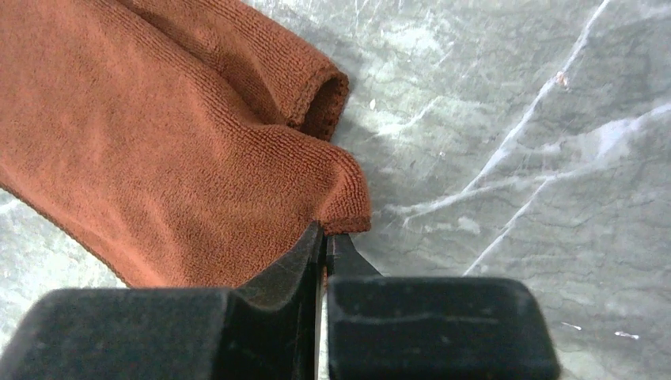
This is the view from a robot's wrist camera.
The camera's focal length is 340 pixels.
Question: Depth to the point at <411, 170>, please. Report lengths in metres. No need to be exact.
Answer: ~0.14 m.

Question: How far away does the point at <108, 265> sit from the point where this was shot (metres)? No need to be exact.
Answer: ~0.20 m.

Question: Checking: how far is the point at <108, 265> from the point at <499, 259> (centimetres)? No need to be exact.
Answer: ~21 cm.

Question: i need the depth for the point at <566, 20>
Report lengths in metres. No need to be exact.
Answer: ~0.11 m.

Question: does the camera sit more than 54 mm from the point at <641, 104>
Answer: Yes.

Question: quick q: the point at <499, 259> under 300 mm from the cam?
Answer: Yes.

